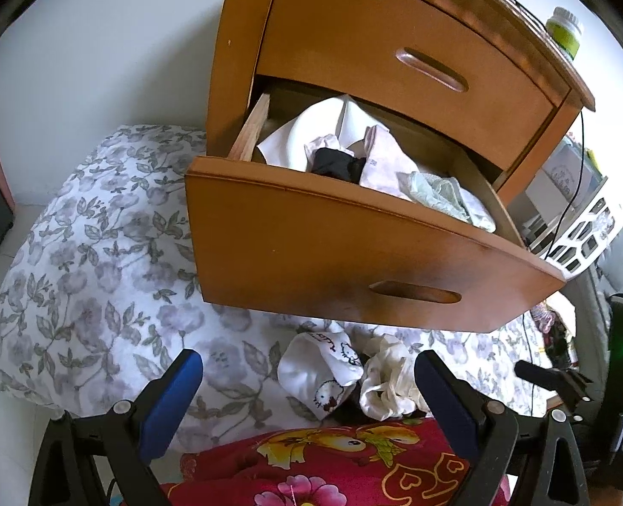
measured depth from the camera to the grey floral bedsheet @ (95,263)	0.323 m
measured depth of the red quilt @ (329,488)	0.125 m
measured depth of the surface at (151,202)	0.425 m
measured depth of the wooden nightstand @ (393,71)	0.229 m
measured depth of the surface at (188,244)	0.395 m
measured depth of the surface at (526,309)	0.243 m
